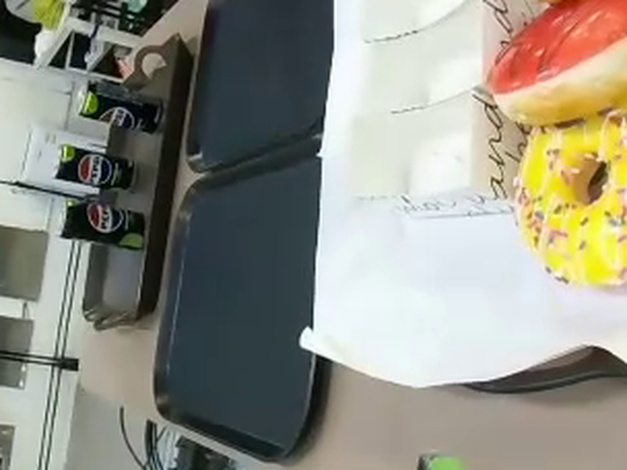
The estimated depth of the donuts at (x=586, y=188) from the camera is 32.7 cm.
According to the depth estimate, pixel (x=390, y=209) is 45.6 cm from the camera.
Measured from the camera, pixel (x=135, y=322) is 91.2 cm away.
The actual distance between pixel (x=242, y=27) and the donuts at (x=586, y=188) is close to 51.9 cm.
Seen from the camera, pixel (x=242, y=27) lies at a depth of 76.5 cm.
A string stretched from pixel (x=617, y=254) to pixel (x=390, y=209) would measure 17.9 cm.
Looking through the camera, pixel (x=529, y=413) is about 37.9 cm away.
